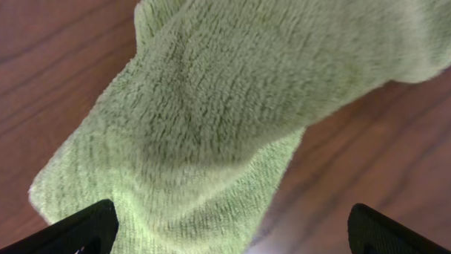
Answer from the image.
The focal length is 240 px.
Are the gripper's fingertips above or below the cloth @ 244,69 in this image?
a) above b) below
b
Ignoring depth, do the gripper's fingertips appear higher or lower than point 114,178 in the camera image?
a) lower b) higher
a
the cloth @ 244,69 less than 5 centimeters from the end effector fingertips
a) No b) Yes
a
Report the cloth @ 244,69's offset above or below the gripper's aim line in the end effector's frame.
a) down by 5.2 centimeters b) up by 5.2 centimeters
b
